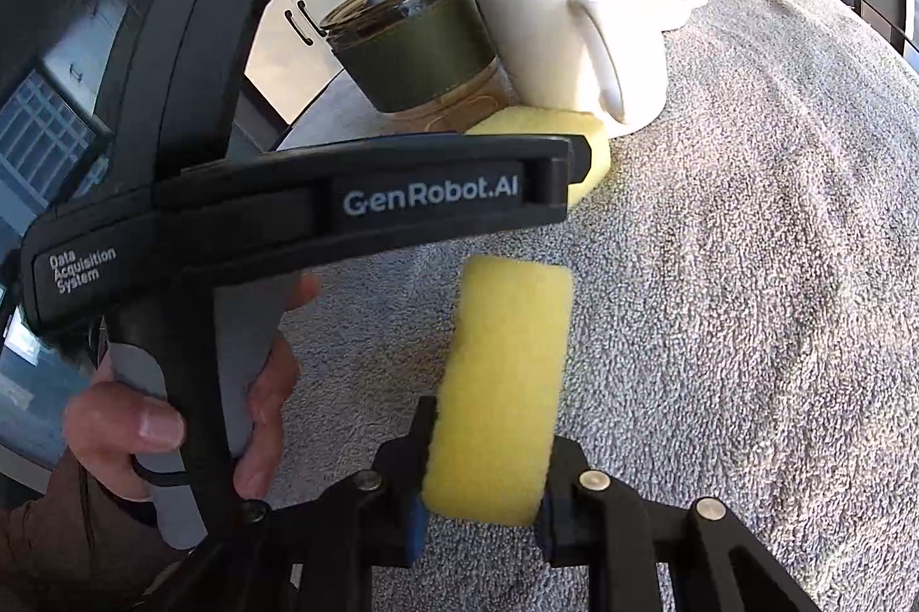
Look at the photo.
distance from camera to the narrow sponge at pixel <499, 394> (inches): 3.1
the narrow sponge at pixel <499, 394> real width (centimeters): 2.5
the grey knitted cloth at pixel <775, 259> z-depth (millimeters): 110
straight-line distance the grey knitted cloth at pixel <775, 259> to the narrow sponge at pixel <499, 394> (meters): 0.113
